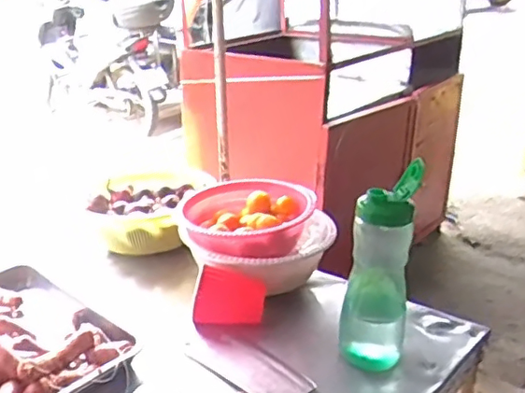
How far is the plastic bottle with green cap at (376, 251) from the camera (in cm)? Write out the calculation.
Endpoints: (410, 162), (384, 371)
Physical size ≈ 27.8 cm
Apparent size = sqrt((410 - 384)^2 + (371 - 162)^2) = 211 px
Focal length ≈ 590 px
Depth = focal length * physical size / apparent size = 590 * 27.8 / 211 = 77.7 cm
